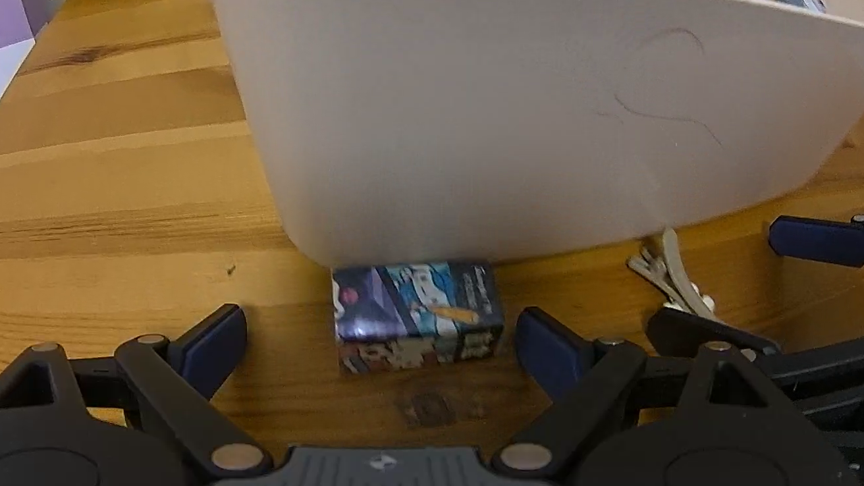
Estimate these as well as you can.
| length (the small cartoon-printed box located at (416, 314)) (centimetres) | 4.9 |
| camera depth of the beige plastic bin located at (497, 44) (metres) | 0.083 |
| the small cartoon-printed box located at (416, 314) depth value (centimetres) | 13.7 |
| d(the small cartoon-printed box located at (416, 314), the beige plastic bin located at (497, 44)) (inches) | 3.2 |
